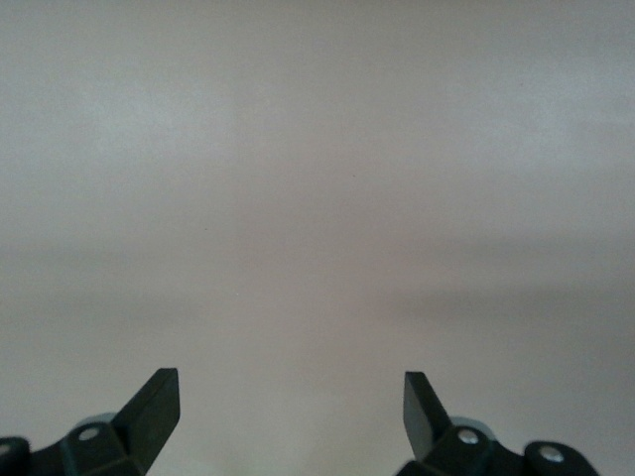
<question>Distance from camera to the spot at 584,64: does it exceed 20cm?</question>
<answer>yes</answer>
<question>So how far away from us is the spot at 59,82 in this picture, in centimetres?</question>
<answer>~51.0cm</answer>
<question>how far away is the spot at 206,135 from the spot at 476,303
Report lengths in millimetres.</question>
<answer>~446mm</answer>
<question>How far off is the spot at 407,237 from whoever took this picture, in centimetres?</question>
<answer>~53.6cm</answer>
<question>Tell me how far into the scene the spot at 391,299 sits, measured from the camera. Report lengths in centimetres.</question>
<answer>~55.4cm</answer>
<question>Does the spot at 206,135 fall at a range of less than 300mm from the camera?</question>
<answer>no</answer>
